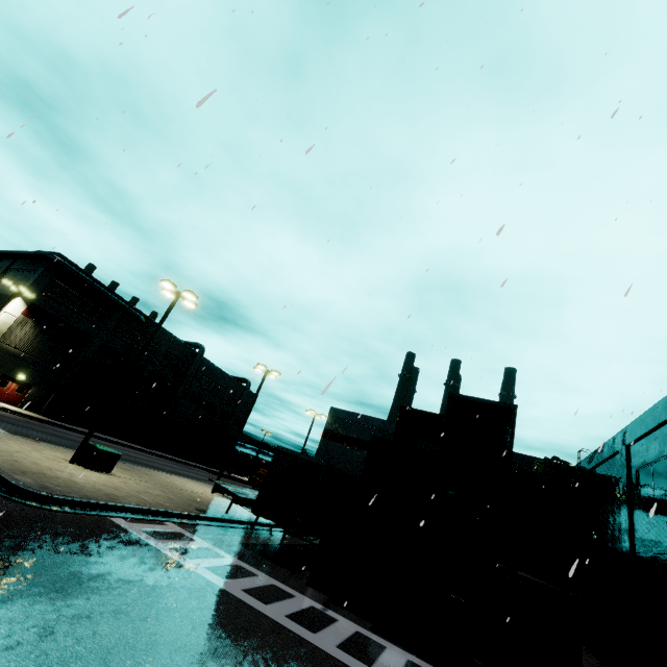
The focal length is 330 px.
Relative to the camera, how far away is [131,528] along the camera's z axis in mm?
10430

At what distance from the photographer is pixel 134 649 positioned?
16.3ft

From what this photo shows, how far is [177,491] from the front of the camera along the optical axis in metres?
19.2

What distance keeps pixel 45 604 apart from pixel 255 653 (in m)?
3.58

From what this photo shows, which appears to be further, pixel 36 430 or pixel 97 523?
pixel 36 430

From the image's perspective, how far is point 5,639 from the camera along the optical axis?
4.25 m

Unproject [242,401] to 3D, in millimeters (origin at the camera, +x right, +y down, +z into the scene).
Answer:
(-16500, 12352, 60344)

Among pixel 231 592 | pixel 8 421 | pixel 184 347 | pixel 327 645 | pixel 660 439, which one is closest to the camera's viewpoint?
pixel 327 645

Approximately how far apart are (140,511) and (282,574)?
18.5ft

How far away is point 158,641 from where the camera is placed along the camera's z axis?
5379mm

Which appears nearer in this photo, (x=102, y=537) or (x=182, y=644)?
(x=182, y=644)

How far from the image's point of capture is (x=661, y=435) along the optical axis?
1471 centimetres

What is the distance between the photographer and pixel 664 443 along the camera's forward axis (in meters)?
14.4

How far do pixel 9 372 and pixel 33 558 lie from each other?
119ft

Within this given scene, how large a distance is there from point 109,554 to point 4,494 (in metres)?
3.86

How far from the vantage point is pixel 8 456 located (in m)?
12.3

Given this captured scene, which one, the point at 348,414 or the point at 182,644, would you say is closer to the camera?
the point at 182,644

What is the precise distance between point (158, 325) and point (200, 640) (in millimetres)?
15731

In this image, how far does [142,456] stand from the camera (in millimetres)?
34375

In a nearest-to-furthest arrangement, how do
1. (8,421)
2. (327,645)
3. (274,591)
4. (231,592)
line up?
1. (327,645)
2. (231,592)
3. (274,591)
4. (8,421)

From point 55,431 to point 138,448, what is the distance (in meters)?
13.5

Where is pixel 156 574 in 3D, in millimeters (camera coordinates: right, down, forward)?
(-4144, 5660, 7824)

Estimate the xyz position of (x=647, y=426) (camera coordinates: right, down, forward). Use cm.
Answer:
(1466, 435, 1555)
